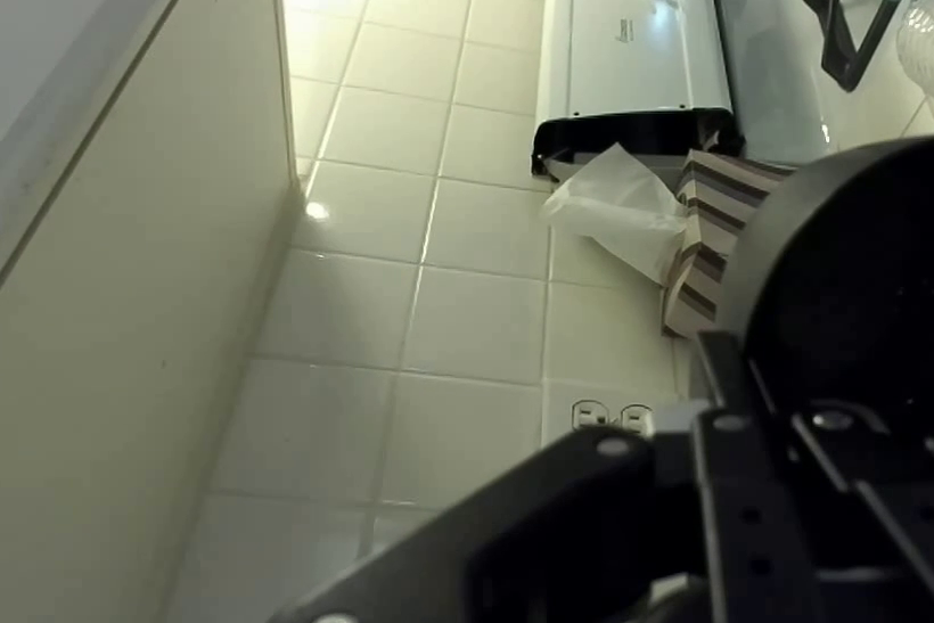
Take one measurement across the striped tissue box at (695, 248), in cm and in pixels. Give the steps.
Real size ≈ 13.9 cm
Edges: (663, 311), (741, 159)
Size in pixels = √((741 - 663)² + (311 - 159)²) = 171 px
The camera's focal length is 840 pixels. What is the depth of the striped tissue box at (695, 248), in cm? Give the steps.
Depth = focal length × real size / size in pixels = 840 × 13.9 / 171 = 68.3 cm
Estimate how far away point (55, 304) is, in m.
0.328
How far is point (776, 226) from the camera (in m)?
0.172
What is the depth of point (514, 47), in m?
0.938
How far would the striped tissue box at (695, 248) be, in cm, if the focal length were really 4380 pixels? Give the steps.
Depth = focal length × real size / size in pixels = 4380 × 13.9 / 171 = 356.0 cm
